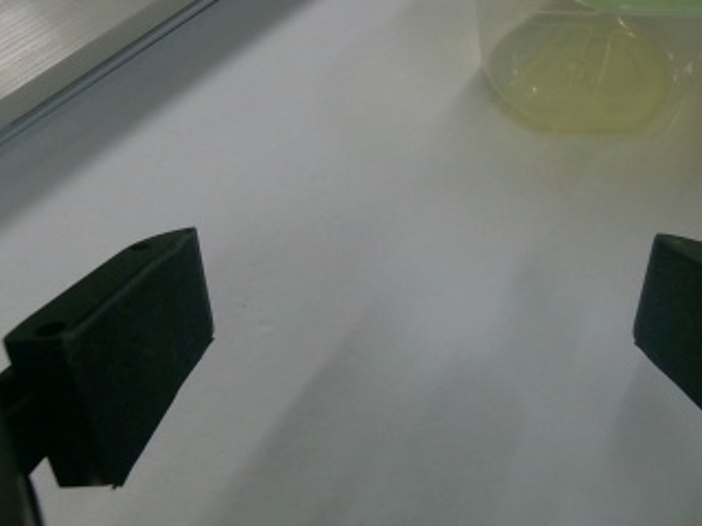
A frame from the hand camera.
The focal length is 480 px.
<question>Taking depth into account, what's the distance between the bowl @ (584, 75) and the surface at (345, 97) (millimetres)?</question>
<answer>95</answer>
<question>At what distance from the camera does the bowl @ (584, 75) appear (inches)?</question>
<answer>7.1</answer>
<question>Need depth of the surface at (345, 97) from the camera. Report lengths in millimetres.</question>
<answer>192</answer>
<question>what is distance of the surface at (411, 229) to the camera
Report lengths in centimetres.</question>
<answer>15.5</answer>
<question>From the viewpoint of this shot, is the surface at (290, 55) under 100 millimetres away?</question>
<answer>No.</answer>
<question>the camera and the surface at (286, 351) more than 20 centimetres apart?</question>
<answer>No.</answer>
